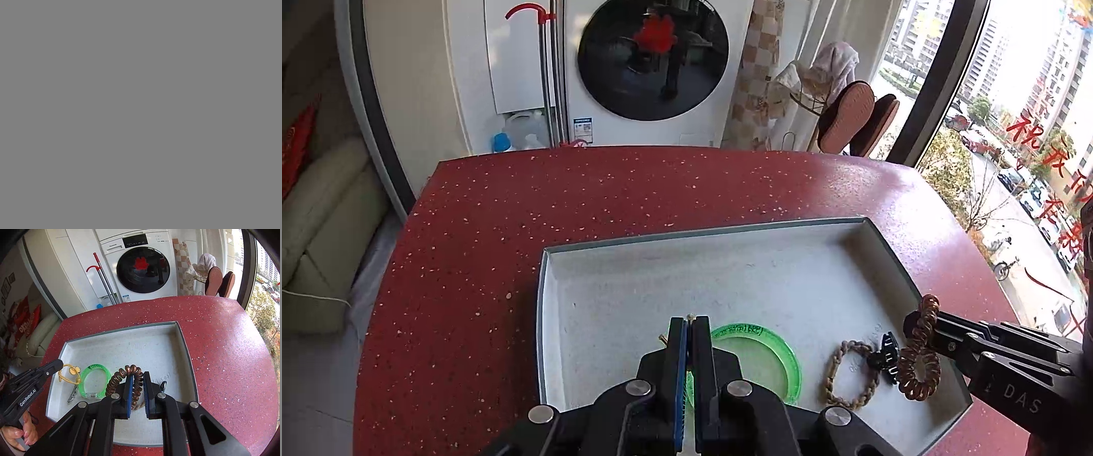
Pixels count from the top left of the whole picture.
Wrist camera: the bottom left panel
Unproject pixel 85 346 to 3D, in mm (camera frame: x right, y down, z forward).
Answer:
(-137, -4, 260)

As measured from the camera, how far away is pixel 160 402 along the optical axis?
0.070 meters

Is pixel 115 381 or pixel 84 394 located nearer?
pixel 115 381

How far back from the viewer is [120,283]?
36.03 inches

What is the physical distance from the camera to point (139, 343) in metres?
0.228

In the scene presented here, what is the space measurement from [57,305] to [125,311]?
904 millimetres

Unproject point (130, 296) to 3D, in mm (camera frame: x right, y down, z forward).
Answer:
(-75, -551, 1046)

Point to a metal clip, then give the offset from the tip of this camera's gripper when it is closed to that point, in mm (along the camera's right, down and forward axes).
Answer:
[72,396], offset (-142, 69, 56)

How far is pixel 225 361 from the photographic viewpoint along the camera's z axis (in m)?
0.160

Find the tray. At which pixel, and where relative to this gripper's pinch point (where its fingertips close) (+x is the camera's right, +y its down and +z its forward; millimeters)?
(163, 354), offset (50, -25, 72)

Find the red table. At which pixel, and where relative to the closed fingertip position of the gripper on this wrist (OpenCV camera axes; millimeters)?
(227, 351), offset (192, -30, 39)

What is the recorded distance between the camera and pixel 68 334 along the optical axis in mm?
337

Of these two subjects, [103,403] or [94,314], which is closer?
[103,403]

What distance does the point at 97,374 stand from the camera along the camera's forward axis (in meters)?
0.206

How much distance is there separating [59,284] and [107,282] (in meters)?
0.421

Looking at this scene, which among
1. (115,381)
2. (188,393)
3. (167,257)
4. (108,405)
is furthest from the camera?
(167,257)

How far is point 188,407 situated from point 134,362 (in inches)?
5.98

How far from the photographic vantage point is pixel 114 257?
0.679 meters

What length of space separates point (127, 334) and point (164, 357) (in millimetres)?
92

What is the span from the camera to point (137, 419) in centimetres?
14.5

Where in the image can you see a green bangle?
(94, 381)
